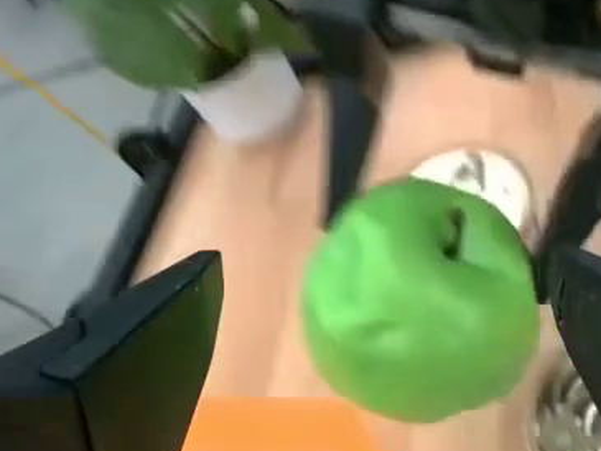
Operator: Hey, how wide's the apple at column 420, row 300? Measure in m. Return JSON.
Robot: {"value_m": 0.069}
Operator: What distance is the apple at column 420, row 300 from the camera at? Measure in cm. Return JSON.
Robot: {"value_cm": 14.1}
